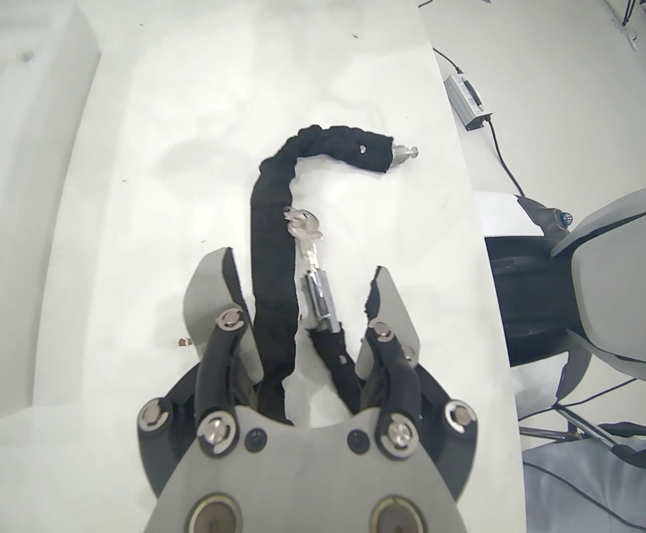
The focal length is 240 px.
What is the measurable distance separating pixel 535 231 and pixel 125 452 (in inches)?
35.43

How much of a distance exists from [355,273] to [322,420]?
119mm

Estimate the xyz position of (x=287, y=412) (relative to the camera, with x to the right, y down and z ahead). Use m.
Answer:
(-0.016, 0.105, 0.177)

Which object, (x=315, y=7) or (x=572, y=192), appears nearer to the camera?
(x=315, y=7)

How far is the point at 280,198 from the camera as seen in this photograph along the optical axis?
7.49 inches

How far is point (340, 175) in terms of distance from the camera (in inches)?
8.95

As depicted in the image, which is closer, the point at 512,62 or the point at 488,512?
the point at 488,512

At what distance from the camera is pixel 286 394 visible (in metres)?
0.18

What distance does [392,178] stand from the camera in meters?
0.24

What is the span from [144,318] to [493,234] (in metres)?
0.70

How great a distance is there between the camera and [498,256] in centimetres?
60.5

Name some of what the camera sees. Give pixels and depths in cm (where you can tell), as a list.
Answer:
- lock barrel (319, 299): 18.2 cm
- black-sleeved chain (273, 226)

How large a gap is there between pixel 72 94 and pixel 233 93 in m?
0.13

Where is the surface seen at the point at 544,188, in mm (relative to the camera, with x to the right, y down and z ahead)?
(1268, -448, 1222)

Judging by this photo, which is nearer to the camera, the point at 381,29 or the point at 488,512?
the point at 488,512

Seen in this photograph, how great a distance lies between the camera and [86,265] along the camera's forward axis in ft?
0.55

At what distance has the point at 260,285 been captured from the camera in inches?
7.05

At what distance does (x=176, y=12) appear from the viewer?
224mm
